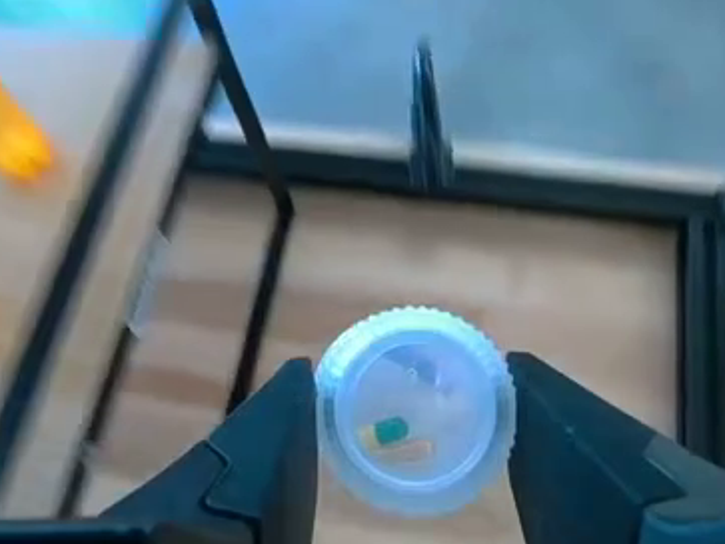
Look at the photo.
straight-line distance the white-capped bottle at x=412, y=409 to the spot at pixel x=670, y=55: 1520 mm
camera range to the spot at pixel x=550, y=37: 1434 mm
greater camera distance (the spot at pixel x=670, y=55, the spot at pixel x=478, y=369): the spot at pixel x=670, y=55
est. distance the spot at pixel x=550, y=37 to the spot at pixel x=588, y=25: 91 mm
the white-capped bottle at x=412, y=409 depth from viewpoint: 103 mm
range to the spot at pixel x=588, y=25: 1441 mm
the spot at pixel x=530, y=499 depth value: 88 mm
